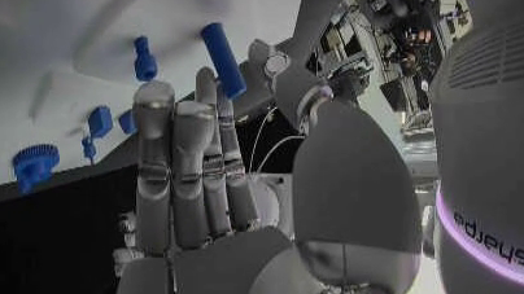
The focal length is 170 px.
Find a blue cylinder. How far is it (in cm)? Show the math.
Position in the image: (234, 83)
Opposite edges: (210, 25), (237, 95)
Span in pixels = √((237 − 210)² + (95 − 25)²) = 75 px
Actual span ≈ 4.5 cm
Depth = focal length × actual span / span in pixels = 170 × 4.5 / 75 = 10.2 cm
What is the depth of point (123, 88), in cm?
11.9
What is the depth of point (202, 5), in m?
0.095
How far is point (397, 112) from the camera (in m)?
2.410
